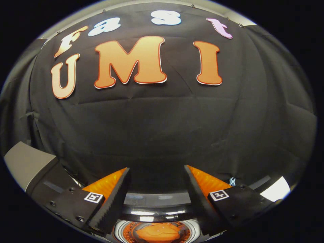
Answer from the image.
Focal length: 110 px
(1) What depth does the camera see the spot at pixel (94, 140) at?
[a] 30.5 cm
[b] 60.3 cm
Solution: [b]
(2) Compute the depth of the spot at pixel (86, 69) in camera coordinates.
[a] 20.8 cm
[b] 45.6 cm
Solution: [b]
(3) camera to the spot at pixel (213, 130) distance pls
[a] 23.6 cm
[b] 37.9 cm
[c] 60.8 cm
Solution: [c]
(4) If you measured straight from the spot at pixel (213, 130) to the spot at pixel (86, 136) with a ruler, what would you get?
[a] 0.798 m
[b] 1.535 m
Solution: [a]
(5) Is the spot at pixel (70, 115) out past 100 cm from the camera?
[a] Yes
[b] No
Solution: [b]
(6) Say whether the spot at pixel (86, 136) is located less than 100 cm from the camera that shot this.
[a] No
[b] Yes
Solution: [b]
